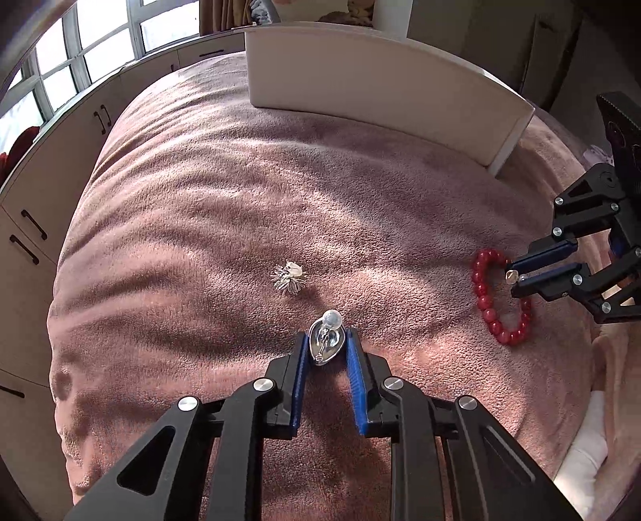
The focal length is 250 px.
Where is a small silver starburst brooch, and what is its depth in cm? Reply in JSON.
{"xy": [289, 277], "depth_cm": 13.8}
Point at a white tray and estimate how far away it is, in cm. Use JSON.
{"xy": [384, 100], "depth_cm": 18.8}
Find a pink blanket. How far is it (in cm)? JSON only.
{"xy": [200, 240], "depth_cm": 14.6}
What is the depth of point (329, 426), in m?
0.105
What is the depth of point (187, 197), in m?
0.158
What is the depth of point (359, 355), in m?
0.098
